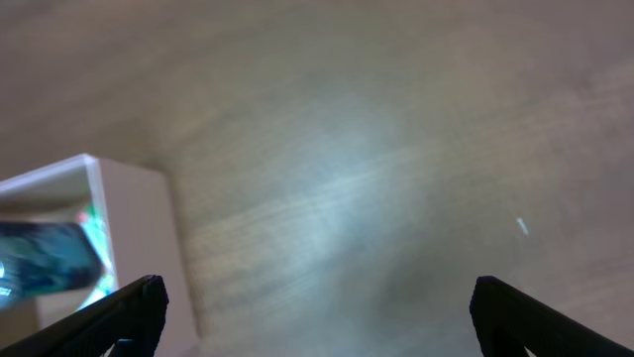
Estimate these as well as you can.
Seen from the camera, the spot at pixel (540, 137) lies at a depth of thirty-one centimetres.
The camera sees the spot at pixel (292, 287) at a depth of thirty-three centimetres.
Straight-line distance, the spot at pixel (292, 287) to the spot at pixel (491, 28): thirty-four centimetres.
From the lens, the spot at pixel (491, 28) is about thirty-four centimetres away.
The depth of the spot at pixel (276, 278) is thirty-three centimetres.
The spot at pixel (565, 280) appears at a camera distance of twenty-nine centimetres.
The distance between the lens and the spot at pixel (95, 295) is thirty-six centimetres.
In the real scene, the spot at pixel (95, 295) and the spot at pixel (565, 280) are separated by forty-eight centimetres, point to point.
